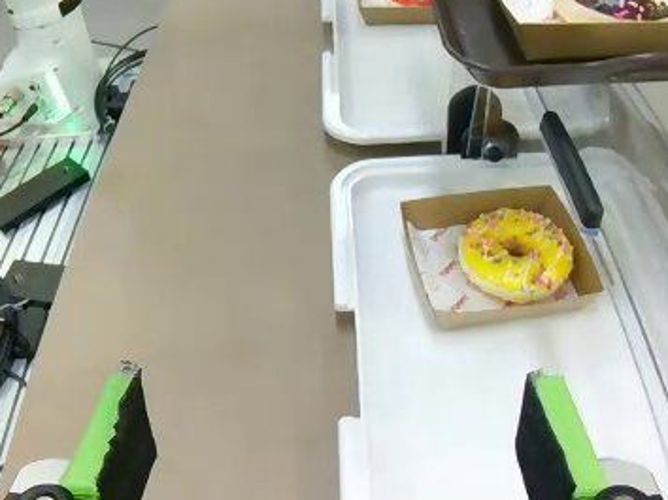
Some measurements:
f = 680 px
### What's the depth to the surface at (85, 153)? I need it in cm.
96.6cm

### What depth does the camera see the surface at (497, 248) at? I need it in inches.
21.7in

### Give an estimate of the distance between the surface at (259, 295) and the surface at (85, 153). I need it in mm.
528mm

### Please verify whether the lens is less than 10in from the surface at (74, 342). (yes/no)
no

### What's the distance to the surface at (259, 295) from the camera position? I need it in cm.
57.6cm

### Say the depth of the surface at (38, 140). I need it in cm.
99.2cm

